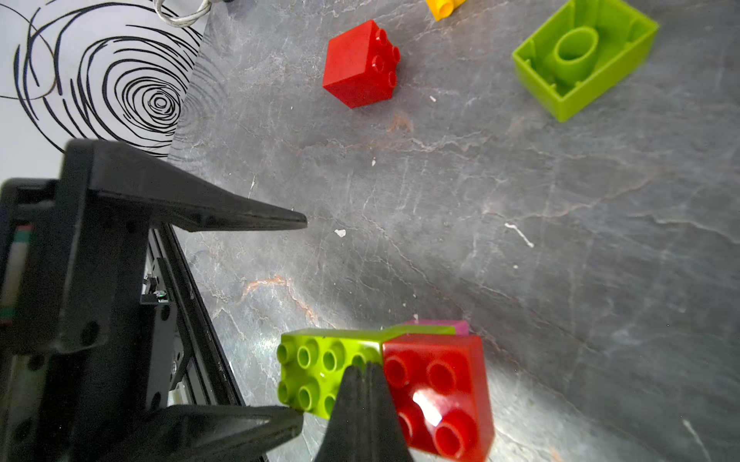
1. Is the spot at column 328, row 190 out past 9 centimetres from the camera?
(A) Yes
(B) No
A
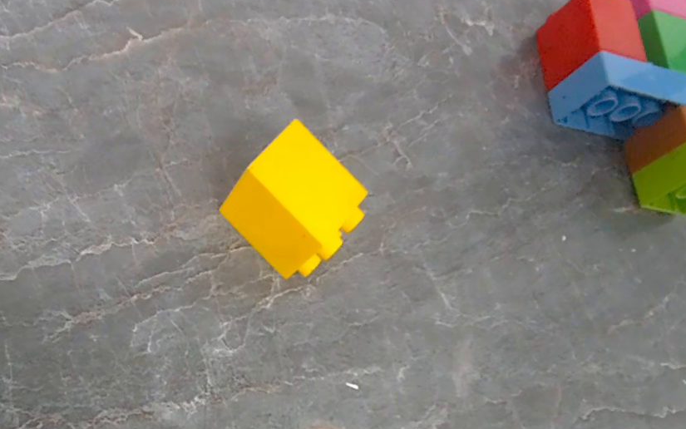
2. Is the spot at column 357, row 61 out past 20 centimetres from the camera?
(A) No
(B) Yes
B
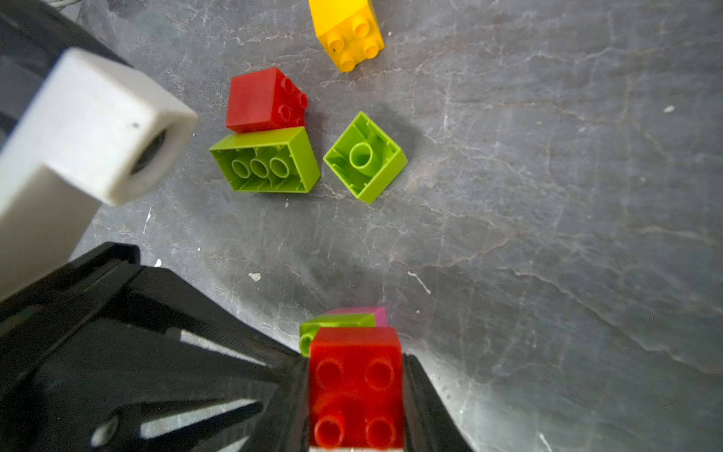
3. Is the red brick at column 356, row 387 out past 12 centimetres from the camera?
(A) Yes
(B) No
B
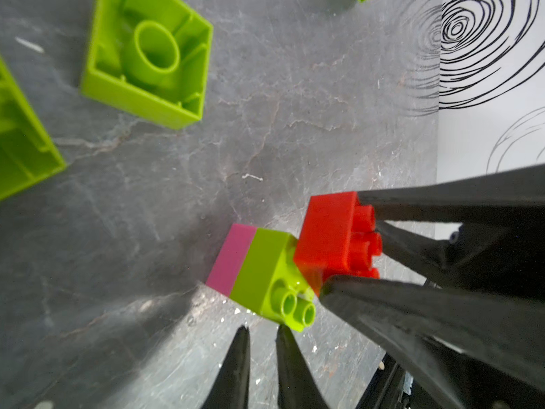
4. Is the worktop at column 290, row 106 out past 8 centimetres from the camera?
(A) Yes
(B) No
A
